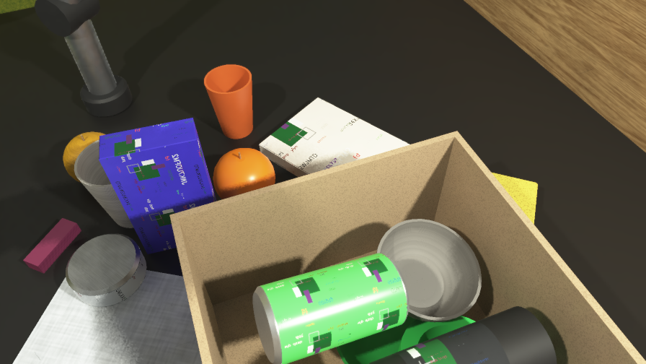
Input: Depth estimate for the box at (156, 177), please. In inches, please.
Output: The camera is 21.3in from the box at (156, 177).
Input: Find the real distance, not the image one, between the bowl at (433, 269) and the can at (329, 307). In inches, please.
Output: I'd say 6.8in.
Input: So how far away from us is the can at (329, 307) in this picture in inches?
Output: I'd say 15.6in.
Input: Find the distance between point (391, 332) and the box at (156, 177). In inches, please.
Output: roughly 12.1in
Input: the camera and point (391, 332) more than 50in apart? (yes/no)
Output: no
